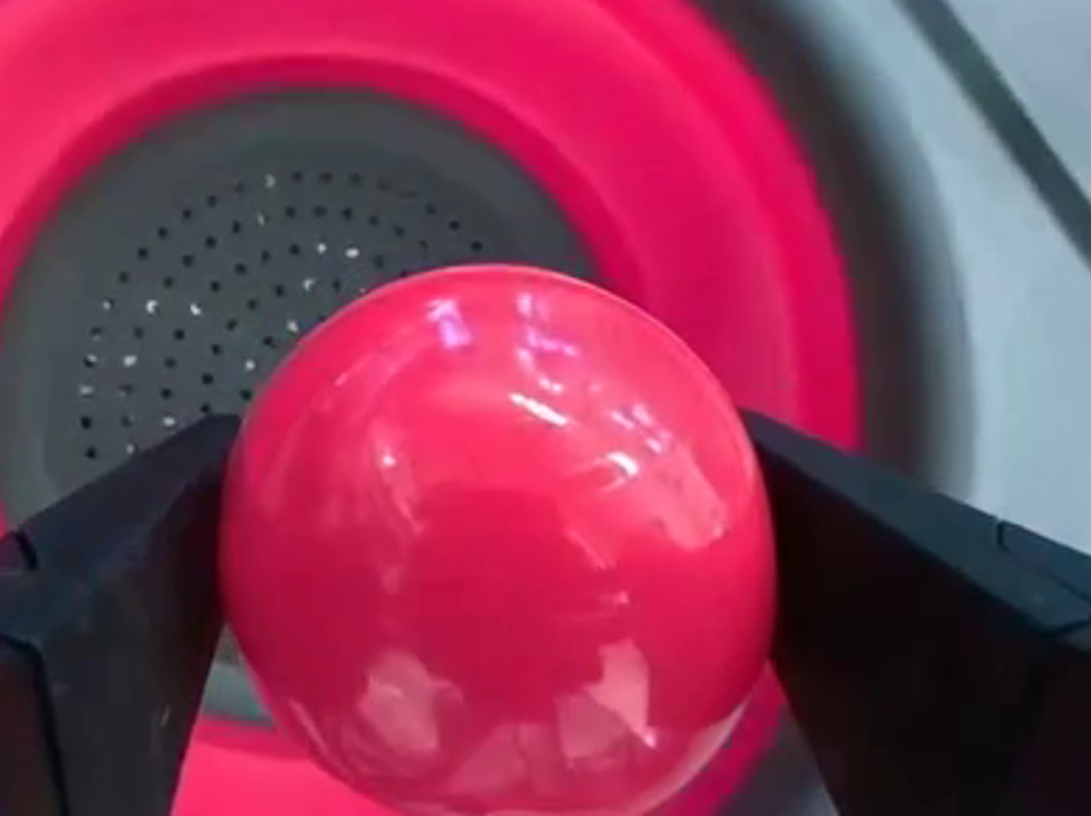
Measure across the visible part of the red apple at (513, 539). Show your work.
True span ≈ 5.1 cm
Opposite edges: (222, 539), (772, 539)
Span in pixels = 772 − 222 = 550 px
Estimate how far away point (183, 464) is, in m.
0.090
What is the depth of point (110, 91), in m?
0.176
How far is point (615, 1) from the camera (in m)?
0.170
